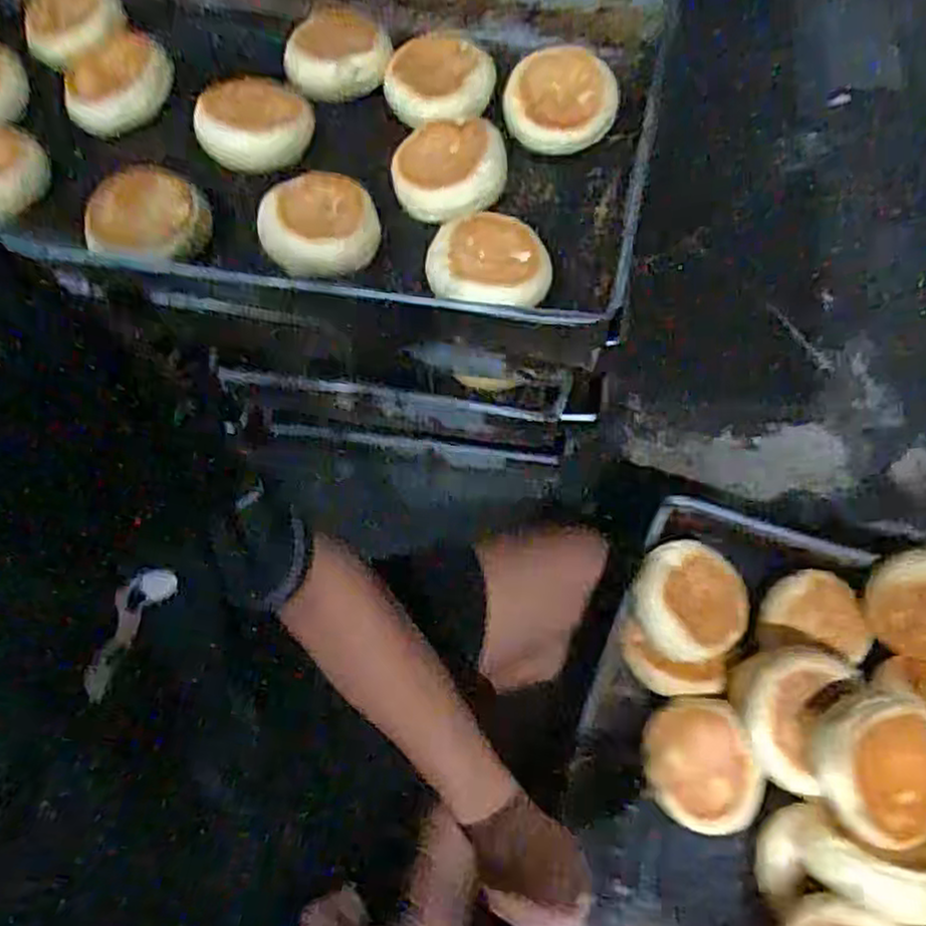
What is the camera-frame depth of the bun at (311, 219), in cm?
59.3
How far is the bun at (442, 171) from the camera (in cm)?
61.6
